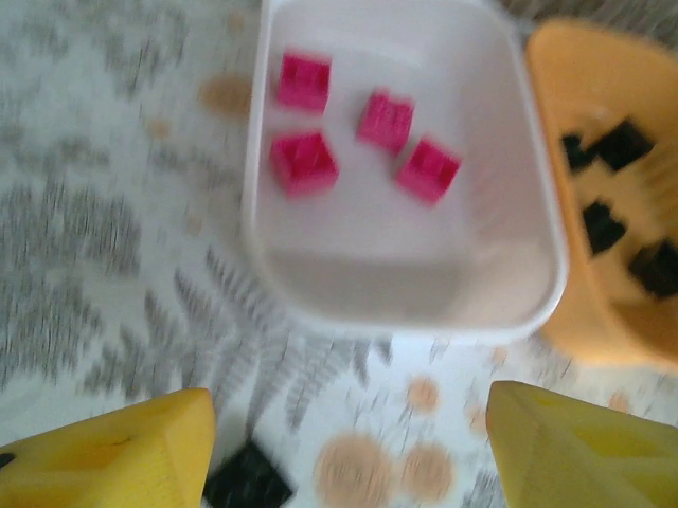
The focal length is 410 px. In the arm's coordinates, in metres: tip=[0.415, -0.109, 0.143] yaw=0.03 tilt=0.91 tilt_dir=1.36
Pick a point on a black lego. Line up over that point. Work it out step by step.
Black lego: at (245, 483)
Spot straight below the gripper: (276, 425)
Offset right in the image ≈ -0.015 m
Offset up in the image ≈ -0.024 m
Image right, in the arm's axes = (cos(yaw), sin(yaw)) = (cos(0.03), sin(0.03)) = (1.000, 0.030)
Image up, in the arm's axes = (-sin(yaw), cos(yaw)) = (-0.030, 1.000)
Move = offset right · image right + offset up · image up = -0.015 · (1.000, 0.030) + (-0.024) · (-0.030, 1.000) = (-0.014, -0.024) m
Target = tip + move = (0.415, -0.109) + (-0.014, -0.024) = (0.401, -0.133) m
Distance to move = √((-0.014)² + (-0.024)²) = 0.028 m
Lined up before the move (within 0.02 m)? 0.028 ≥ 0.02, so no
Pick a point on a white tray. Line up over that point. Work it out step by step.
White tray: at (402, 307)
Spot straight below the gripper: (276, 425)
Offset right in the image ≈ 0.070 m
Offset up in the image ≈ 0.065 m
Image right, in the arm's axes = (cos(yaw), sin(yaw)) = (cos(0.03), sin(0.03)) = (1.000, 0.030)
Image up, in the arm's axes = (-sin(yaw), cos(yaw)) = (-0.030, 1.000)
Move = offset right · image right + offset up · image up = 0.070 · (1.000, 0.030) + 0.065 · (-0.030, 1.000) = (0.068, 0.067) m
Target = tip + move = (0.415, -0.109) + (0.068, 0.067) = (0.483, -0.042) m
Distance to move = √(0.068² + 0.067²) = 0.095 m
Lined up before the move (within 0.02 m)? 0.095 ≥ 0.02, so no
